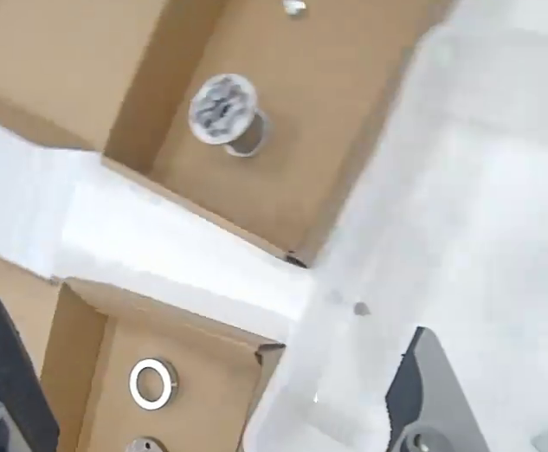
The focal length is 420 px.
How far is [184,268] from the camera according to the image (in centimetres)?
40.3

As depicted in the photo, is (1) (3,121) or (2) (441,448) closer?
(2) (441,448)

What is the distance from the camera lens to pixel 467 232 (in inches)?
13.31

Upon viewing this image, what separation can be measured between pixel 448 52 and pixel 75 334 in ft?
1.239

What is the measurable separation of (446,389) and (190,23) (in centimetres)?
39.6

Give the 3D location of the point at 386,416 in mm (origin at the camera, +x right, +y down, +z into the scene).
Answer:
(90, 148, 324)

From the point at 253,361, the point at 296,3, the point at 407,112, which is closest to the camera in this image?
the point at 407,112

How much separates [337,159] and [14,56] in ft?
1.104

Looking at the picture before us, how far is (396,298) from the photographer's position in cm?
34.2

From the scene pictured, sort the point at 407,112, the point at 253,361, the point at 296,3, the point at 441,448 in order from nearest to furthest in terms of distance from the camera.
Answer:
the point at 441,448
the point at 407,112
the point at 253,361
the point at 296,3

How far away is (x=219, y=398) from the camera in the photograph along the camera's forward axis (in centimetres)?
35.8

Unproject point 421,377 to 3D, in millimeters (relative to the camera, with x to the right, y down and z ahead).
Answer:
(37, 38, 107)

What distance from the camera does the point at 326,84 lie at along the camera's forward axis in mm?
393

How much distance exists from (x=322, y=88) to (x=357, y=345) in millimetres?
218

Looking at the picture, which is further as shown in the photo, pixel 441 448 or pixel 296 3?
pixel 296 3

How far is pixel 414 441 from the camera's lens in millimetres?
88

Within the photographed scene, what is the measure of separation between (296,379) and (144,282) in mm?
198

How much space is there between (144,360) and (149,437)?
80 mm

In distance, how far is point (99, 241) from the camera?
44.1cm

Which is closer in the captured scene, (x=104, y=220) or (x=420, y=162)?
(x=420, y=162)

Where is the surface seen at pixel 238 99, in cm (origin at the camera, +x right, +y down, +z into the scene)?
(-2.9, -9.9, 35.1)

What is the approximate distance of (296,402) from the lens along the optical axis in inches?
12.77

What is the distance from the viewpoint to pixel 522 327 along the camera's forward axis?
1.029 feet
